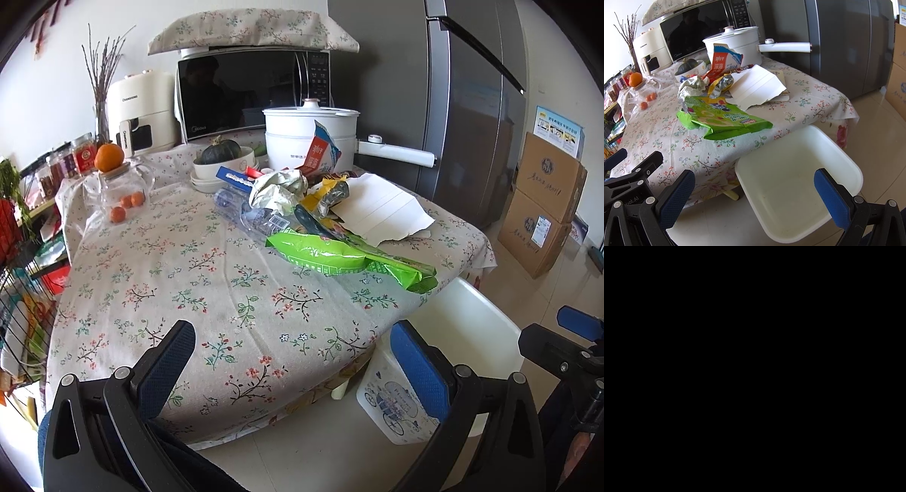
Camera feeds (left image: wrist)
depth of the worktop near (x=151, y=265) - 31.5 centimeters
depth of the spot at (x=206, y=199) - 48.8 centimeters
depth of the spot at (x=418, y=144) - 55.6 centimeters
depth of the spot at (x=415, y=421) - 23.8 centimeters
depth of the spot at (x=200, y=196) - 50.2 centimeters
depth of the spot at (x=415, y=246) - 33.3 centimeters
